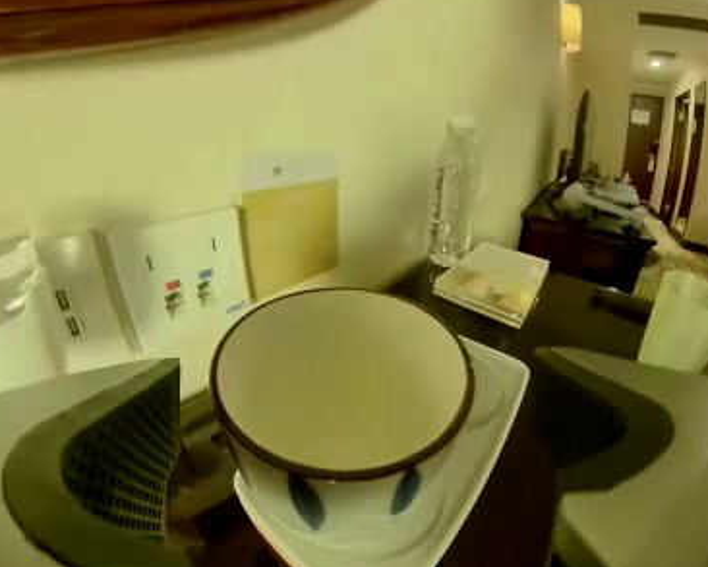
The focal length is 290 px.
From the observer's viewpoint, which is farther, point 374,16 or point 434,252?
point 434,252

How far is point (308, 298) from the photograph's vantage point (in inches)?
4.33

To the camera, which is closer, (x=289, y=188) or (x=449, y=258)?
(x=289, y=188)

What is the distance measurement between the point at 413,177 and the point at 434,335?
12.05 inches

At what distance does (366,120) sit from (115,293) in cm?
26.1

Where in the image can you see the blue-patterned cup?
[341, 411]

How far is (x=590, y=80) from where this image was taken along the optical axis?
224.2 centimetres

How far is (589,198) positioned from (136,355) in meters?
1.235

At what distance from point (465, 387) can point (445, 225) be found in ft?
1.166

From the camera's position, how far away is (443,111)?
0.366m

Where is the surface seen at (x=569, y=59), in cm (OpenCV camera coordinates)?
(184.6, -177.0, 163.2)

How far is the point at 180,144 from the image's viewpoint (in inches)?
6.08

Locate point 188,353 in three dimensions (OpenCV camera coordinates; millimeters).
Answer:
(-126, 58, 213)

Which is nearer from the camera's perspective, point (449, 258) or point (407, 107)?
point (407, 107)

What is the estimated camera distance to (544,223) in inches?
38.59

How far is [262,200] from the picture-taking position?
214 mm

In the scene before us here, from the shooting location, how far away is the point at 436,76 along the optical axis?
1.059 feet

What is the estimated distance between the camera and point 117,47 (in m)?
0.092
